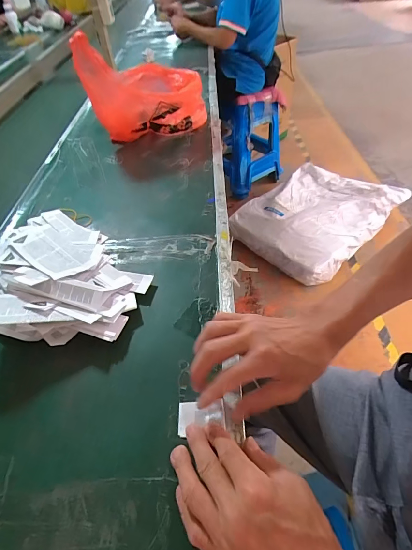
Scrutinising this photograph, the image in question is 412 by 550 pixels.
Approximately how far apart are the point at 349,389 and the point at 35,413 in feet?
1.46

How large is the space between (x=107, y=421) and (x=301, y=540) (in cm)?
21.3

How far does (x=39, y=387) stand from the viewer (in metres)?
0.37

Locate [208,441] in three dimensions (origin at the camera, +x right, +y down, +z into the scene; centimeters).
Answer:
(0.2, 16.2, 31.1)

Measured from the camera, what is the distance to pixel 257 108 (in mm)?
1588

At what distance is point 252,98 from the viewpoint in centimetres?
155.5

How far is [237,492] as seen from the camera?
0.25 m

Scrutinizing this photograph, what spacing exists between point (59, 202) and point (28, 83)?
985 millimetres

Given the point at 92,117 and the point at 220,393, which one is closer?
the point at 220,393

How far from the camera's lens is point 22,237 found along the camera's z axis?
504 millimetres

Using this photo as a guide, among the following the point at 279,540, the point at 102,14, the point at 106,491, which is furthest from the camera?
the point at 102,14

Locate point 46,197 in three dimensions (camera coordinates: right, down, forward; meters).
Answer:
(-0.322, -0.157, 0.645)

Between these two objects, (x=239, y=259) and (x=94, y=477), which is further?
(x=239, y=259)

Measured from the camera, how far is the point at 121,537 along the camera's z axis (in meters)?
0.28

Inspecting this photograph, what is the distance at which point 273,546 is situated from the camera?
0.23 meters

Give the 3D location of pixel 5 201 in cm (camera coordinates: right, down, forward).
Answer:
(-107.0, -39.1, 170.3)

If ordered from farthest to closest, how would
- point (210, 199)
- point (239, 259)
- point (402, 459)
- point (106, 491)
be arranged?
point (239, 259) → point (210, 199) → point (402, 459) → point (106, 491)

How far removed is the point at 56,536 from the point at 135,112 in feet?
2.36

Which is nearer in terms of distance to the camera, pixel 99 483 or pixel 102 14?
pixel 99 483

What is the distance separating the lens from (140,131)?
75.6 cm

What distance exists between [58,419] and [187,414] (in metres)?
0.14

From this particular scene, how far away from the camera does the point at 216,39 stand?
1.38 metres

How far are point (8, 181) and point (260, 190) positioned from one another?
135.9cm
